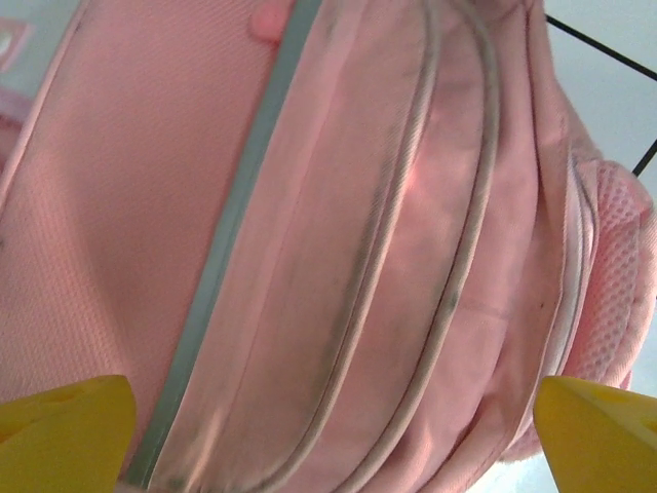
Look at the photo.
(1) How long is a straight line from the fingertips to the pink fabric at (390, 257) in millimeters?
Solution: 57
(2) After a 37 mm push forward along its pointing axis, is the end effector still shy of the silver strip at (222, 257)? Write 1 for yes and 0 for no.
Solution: 1
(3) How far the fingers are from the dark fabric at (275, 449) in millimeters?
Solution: No dark fabric visible
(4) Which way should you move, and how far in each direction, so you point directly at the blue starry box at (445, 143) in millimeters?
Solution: Not in frame
